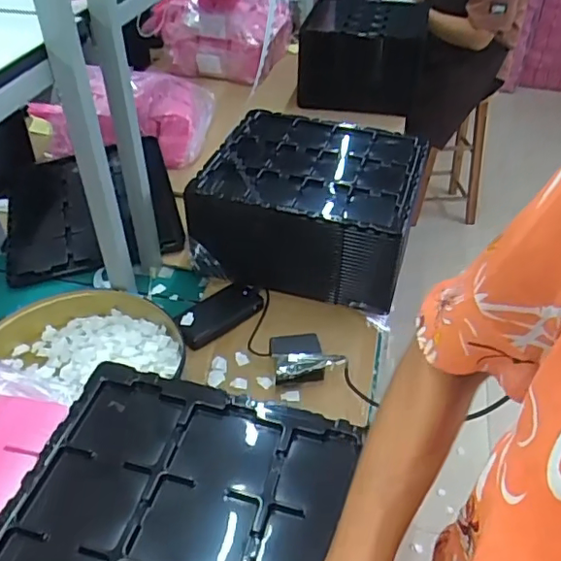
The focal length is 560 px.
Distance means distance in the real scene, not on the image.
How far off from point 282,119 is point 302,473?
768mm

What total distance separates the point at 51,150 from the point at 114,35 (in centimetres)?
60.1

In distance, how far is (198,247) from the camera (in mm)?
1018

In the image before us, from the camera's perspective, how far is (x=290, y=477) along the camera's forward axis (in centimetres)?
56.5

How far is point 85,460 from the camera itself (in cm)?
54.4

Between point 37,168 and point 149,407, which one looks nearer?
point 149,407

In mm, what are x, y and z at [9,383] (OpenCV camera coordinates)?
(-314, 120, 652)

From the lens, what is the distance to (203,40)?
171.6cm

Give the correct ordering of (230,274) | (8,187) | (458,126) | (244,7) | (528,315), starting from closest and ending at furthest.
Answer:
(528,315) → (230,274) → (8,187) → (244,7) → (458,126)

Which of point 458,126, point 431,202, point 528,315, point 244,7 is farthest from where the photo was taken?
point 431,202

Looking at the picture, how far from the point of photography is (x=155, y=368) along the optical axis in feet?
2.791

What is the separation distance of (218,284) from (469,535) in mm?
695

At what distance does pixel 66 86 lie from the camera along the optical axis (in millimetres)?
693

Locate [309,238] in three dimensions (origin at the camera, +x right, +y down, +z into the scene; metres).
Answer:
(0.048, -0.071, 0.946)

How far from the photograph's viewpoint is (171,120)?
1330 mm

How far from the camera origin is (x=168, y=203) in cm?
118.4

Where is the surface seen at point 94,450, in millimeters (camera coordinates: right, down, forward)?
(-182, 167, 551)

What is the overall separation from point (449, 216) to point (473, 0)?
0.980 m

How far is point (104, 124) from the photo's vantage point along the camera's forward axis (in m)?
1.265

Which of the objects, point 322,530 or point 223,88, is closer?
point 322,530

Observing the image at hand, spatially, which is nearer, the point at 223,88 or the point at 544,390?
the point at 544,390

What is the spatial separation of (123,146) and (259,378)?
44.9 cm

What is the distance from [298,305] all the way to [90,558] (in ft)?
1.916
